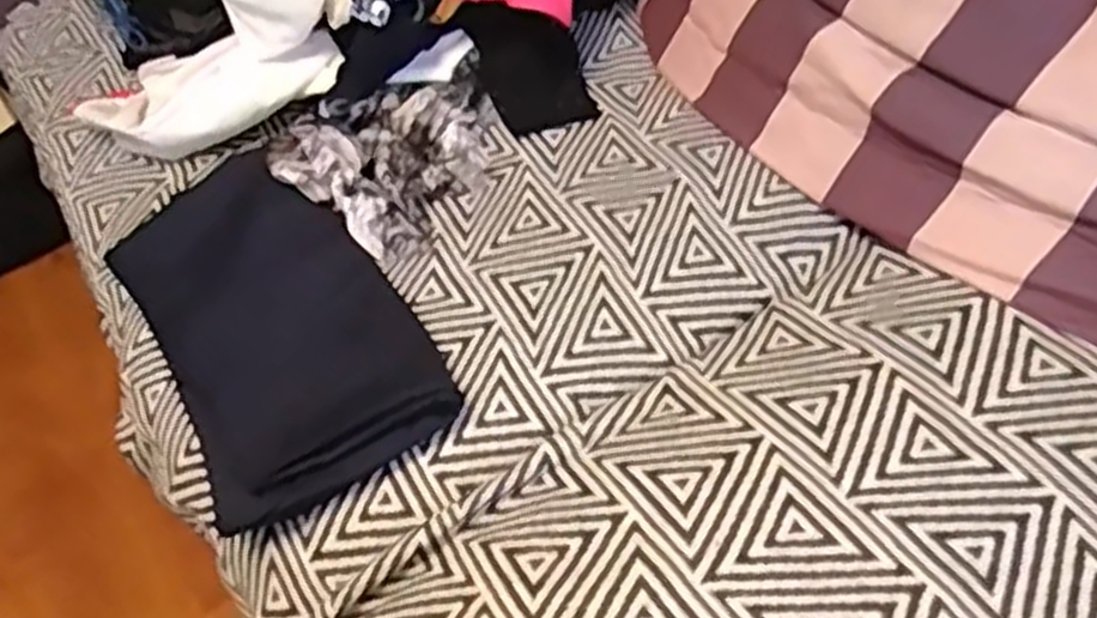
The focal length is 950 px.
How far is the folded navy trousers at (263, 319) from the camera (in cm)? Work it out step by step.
Edge pixels: (187, 190), (360, 480)
True size ≈ 28.8 cm
Apparent size = √((360 - 187)² + (480 - 190)²) = 338 px
Depth = focal length · true size / apparent size = 950 · 28.8 / 338 = 80.9 cm
